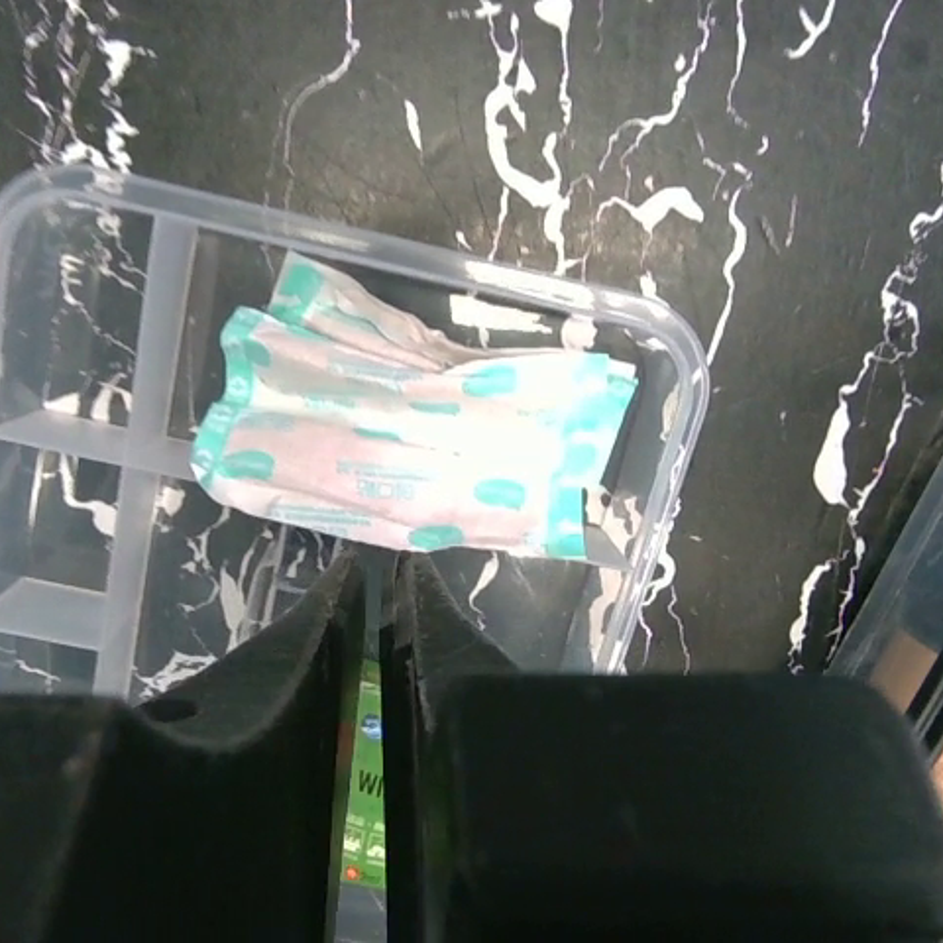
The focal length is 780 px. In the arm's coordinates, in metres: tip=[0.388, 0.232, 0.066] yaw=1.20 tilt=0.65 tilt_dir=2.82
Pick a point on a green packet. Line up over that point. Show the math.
Green packet: pixel (364, 816)
Spot straight below the gripper: (380, 533)
Gap right in the picture ≈ -0.004 m
Gap up in the picture ≈ -0.076 m
Picture right, in the arm's axes = (cos(yaw), sin(yaw)) = (cos(1.20), sin(1.20)) = (0.362, 0.932)
Picture up, in the arm's axes = (-sin(yaw), cos(yaw)) = (-0.932, 0.362)
Move = gap right · picture right + gap up · picture up = -0.004 · (0.362, 0.932) + (-0.076) · (-0.932, 0.362) = (0.069, -0.031) m
Goal = tip + move = (0.388, 0.232) + (0.069, -0.031) = (0.457, 0.201) m
Distance to move = √(0.069² + (-0.031)²) = 0.076 m
Lined up before moving (within 0.02 m)? 0.076 ≥ 0.02, so no
